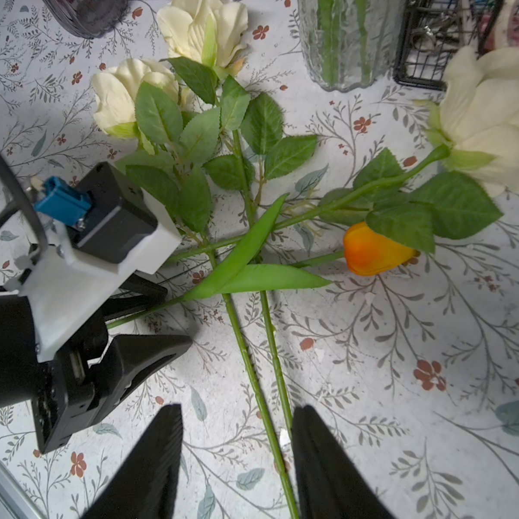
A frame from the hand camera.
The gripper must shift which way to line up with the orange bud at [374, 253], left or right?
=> Right
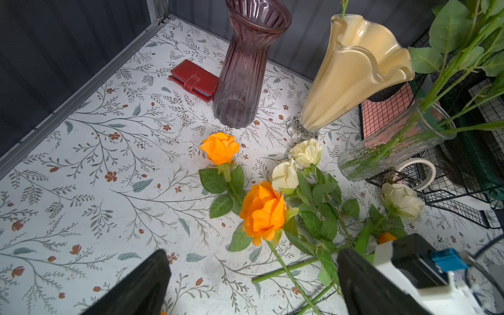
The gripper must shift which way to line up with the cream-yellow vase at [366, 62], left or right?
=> Right
